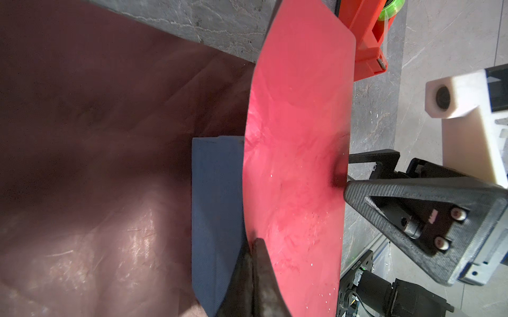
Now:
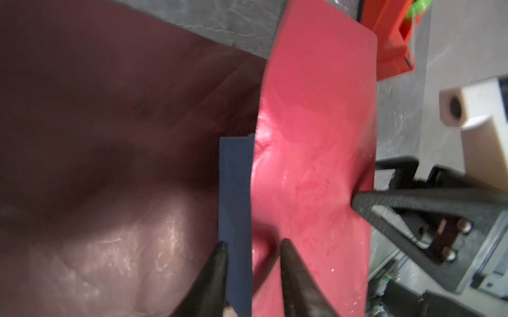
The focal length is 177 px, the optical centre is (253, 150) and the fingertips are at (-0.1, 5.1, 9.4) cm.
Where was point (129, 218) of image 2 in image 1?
[83, 228]
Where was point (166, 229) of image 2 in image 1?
[127, 237]
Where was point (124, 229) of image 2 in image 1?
[77, 240]
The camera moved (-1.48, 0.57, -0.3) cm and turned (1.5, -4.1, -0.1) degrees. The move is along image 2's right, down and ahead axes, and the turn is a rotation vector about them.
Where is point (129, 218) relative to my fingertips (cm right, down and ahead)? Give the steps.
Same point in image 1: (83, 228)
Lens distortion: small
With the camera's turn undone = (83, 228) rotated by (-1.5, 4.1, 0.1) degrees = (104, 228)
Parallax in x = 104 - 129 = -25 px
Pixels from centre = 104 - 253 = -149 px
Depth = (focal length · move right - pixels from centre · move ahead) / parallax = (177 · (-1.48) - (-149) · (-0.3)) / (-25) = (-261.96 - 44.7) / (-25) = -306.66 / (-25) = 12.3 cm
Right of the camera ≈ -8.6 cm
Down from the camera ≈ 4.4 cm
From the fingertips = (right, down, depth) - fingertips = (-8.6, 4.4, 12.3) - (-0.1, 5.1, 9.4) = (-8.5, -0.7, 2.9) cm
Between the fingers? no
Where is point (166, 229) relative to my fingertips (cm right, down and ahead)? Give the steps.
Same point in image 1: (127, 237)
Lens distortion: small
With the camera's turn undone = (127, 237) rotated by (-1.5, 4.1, 0.1) degrees = (144, 238)
Parallax in x = 144 - 166 = -22 px
Pixels from centre = 144 - 253 = -109 px
Depth = (focal length · move right - pixels from centre · move ahead) / parallax = (177 · (-1.48) - (-109) · (-0.3)) / (-22) = (-261.96 - 32.7) / (-22) = -294.66 / (-22) = 13.4 cm
Right of the camera ≈ -6.6 cm
Down from the camera ≈ 5.6 cm
From the fingertips = (right, down, depth) - fingertips = (-6.6, 5.6, 13.4) - (-0.1, 5.1, 9.4) = (-6.5, 0.5, 4.0) cm
Between the fingers? no
